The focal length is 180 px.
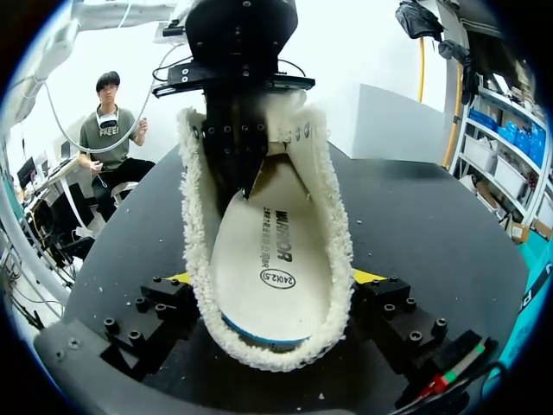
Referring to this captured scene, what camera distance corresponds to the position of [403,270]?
119 mm

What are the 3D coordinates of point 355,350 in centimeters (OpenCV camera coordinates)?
(4.7, 8.7, 7.5)

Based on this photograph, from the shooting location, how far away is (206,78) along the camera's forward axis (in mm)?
106

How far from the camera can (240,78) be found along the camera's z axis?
0.11 meters

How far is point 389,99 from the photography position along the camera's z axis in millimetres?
242

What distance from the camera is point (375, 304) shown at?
6.1 centimetres

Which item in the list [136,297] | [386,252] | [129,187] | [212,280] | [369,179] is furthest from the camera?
[129,187]

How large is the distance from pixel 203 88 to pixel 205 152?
0.183ft

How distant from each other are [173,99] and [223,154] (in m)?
1.43

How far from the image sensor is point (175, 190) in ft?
0.72

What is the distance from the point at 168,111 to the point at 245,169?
1471 mm

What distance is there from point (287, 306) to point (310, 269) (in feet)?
0.09

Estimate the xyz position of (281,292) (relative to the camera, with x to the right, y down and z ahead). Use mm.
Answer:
(2, 42, 81)

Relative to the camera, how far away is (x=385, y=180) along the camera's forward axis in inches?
9.54

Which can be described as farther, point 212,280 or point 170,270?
point 170,270

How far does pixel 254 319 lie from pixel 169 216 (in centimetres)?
15.9

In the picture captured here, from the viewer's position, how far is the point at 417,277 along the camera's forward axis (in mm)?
110

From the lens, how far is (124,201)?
0.20 m

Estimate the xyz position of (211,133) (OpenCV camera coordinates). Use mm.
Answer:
(-51, -56, 125)

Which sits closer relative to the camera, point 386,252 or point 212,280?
point 212,280

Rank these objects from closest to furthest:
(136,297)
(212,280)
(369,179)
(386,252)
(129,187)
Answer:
(212,280) < (136,297) < (386,252) < (369,179) < (129,187)

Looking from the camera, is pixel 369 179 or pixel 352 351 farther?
pixel 369 179

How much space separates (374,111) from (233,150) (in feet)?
0.89
